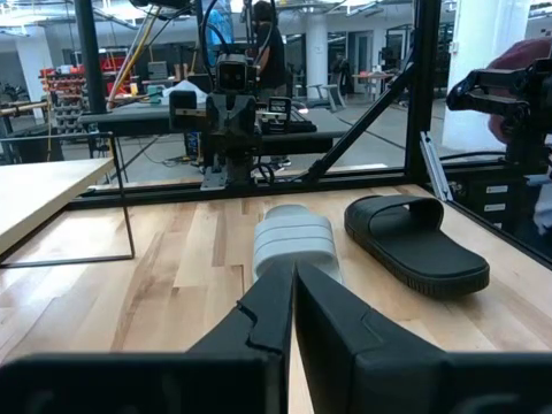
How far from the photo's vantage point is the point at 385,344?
2.38 inches

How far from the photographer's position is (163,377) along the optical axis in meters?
0.034

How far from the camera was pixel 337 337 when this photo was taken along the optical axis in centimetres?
6.5

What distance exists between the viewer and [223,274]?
1.489 ft

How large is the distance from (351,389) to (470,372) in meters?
0.028

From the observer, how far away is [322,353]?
0.244 ft

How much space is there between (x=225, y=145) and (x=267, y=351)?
0.675 m

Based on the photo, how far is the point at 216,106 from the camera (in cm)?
55.6

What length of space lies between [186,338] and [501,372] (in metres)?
0.361

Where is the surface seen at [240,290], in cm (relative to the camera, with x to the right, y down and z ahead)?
(-4.1, 9.7, 43.1)

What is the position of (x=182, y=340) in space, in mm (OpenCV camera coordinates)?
(-92, 131, 358)

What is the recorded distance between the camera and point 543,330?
0.343 meters

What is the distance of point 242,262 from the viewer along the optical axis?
1.558 feet

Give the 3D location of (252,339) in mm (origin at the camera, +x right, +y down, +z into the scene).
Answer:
(-4, 22, 61)

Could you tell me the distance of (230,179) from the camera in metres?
0.739

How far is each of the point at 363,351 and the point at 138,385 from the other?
0.119 feet
